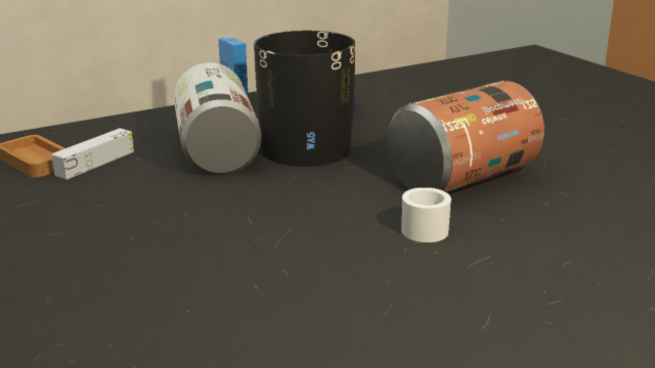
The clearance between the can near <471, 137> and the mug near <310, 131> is 5.4cm.
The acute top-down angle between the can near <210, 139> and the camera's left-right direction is 77 degrees.
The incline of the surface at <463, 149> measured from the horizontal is 75 degrees.
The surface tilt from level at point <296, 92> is 89 degrees.
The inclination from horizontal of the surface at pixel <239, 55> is 90 degrees.
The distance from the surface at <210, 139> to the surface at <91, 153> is 10.8cm.
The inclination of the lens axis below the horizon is 24 degrees.
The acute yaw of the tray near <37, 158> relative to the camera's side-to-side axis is 44 degrees.
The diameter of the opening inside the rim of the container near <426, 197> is 2.5cm.
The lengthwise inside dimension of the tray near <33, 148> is 6.0cm.
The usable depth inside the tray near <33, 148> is 0.8cm.
